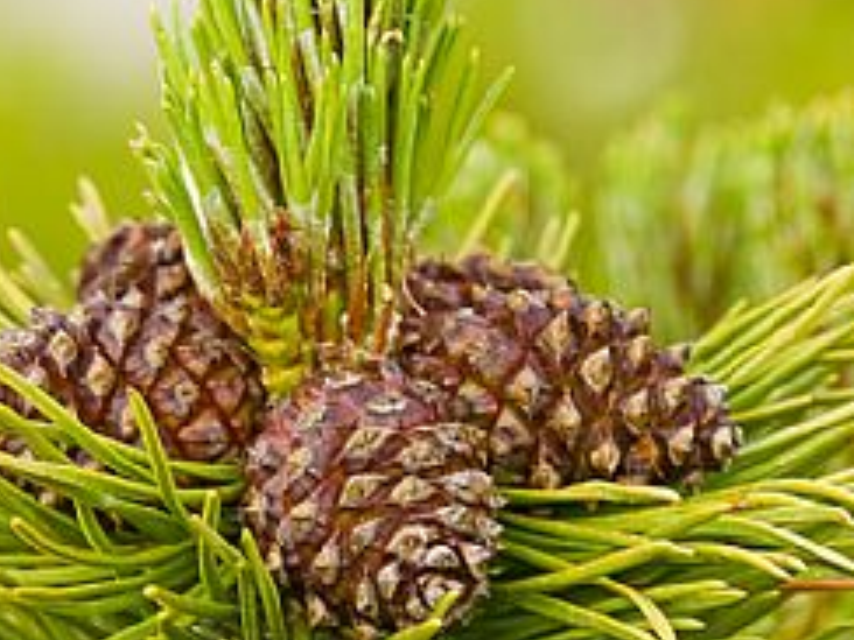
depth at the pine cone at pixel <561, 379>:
0.44 m
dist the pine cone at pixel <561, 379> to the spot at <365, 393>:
0.02 m
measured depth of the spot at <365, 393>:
0.43 m
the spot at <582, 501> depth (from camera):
0.44 m
